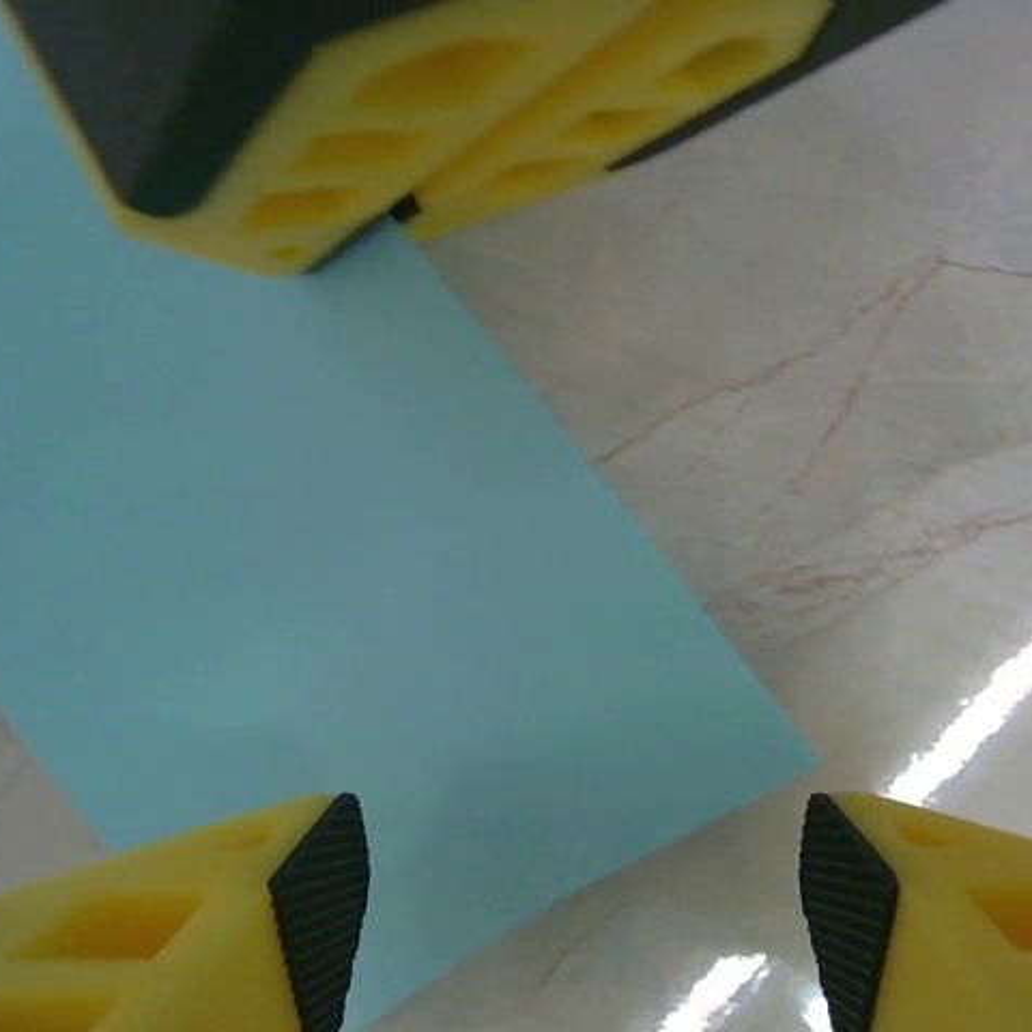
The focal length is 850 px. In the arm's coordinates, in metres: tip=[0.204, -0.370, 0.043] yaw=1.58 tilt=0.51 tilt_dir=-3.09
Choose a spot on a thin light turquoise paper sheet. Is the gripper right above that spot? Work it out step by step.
Thin light turquoise paper sheet: at (259, 542)
Where the gripper would land: (585, 786)
Gap right in the picture ≈ -0.045 m
Gap up in the picture ≈ 0.033 m
Picture right, in the arm's axes = (cos(yaw), sin(yaw)) = (cos(1.58), sin(1.58)) = (-0.009, 1.000)
Picture up, in the arm's axes = (-sin(yaw), cos(yaw)) = (-1.000, -0.009)
Move = gap right × picture right + gap up × picture up = -0.045 × (-0.009, 1.000) + 0.033 × (-1.000, -0.009) = (-0.033, -0.045) m
Target = tip + move = (0.204, -0.370) + (-0.033, -0.045) = (0.171, -0.415) m
Distance to move = √((-0.033)² + (-0.045)²) = 0.056 m
Lined up (within 0.02 m)? 0.056 ≥ 0.02, so no
